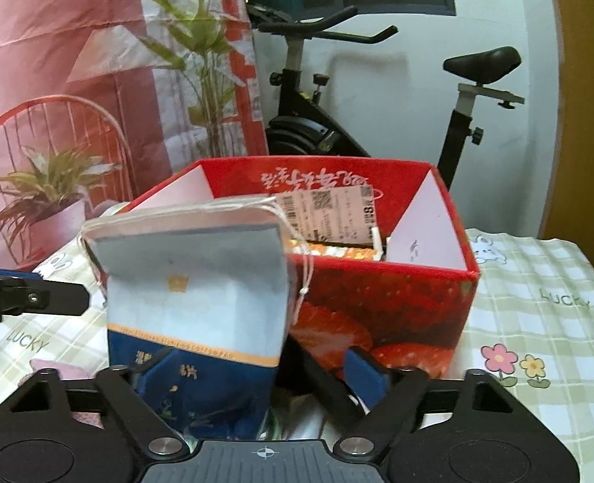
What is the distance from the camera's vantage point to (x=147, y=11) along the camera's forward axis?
60.7 cm

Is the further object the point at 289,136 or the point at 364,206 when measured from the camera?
the point at 289,136

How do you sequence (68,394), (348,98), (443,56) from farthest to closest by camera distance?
(348,98), (443,56), (68,394)

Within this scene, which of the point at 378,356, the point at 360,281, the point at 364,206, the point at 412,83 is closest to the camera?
the point at 360,281

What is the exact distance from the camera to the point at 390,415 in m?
0.065

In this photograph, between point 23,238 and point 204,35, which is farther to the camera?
point 204,35

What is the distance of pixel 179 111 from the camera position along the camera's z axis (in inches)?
31.01

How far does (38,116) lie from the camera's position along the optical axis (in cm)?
47.1

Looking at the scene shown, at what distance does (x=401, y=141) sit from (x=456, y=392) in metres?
1.299

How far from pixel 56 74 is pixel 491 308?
33.33 inches

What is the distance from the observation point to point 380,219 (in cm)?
40.1

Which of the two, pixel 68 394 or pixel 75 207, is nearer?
pixel 68 394

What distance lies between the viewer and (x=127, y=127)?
0.670 metres

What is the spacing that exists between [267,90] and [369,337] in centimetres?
116.3

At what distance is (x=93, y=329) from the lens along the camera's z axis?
1.050 feet

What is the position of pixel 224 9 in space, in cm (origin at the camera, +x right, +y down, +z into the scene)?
(-19.8, -72.6, 80.2)

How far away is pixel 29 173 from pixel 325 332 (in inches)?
25.60

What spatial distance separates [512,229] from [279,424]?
129.8 cm

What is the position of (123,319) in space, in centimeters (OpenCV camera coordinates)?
(-13.1, 5.8, 21.8)

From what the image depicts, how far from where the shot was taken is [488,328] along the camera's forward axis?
0.964 feet

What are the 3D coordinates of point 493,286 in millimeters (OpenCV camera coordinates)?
(247, 49, 352)

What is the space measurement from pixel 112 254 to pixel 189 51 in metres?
0.780

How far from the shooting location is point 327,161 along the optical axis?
0.388m
